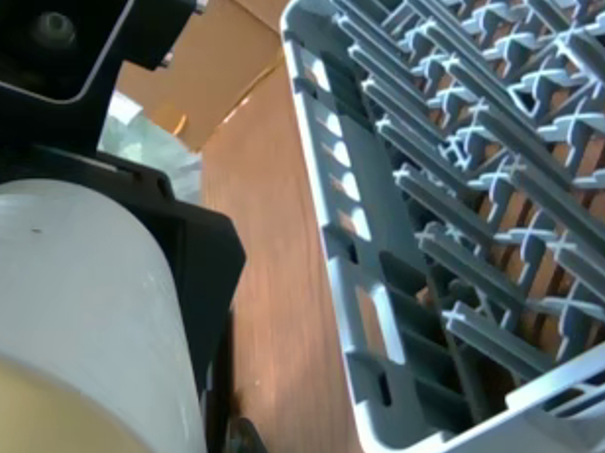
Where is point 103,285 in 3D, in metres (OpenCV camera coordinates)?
(-0.029, 0.008, 0.089)

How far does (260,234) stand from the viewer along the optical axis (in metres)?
0.661

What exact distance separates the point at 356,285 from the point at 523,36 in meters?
0.226

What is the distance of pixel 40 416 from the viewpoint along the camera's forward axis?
0.119m

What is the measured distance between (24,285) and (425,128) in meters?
0.426

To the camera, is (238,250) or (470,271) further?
(470,271)

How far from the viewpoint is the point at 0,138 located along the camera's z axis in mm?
159

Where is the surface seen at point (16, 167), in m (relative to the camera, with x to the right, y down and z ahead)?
(-0.073, -0.015, 0.155)

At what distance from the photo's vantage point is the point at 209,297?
160 millimetres

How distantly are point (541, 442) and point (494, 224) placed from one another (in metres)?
0.179

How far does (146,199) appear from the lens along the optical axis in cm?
16.9

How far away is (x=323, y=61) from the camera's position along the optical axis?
59.1 cm

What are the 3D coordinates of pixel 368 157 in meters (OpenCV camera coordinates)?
(0.048, -0.052, 0.504)

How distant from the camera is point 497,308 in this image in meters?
0.378

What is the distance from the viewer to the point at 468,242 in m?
0.417

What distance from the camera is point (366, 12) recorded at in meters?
0.613

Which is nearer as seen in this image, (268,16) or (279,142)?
(279,142)

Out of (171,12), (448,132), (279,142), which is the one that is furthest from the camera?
(279,142)

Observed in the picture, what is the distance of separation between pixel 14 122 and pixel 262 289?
1.519 feet

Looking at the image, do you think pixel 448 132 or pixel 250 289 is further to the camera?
pixel 250 289

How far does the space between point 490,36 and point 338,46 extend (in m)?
0.162

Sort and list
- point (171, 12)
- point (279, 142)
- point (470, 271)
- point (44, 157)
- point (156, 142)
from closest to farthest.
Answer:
point (171, 12) → point (44, 157) → point (470, 271) → point (279, 142) → point (156, 142)

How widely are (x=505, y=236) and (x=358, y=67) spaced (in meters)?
0.283
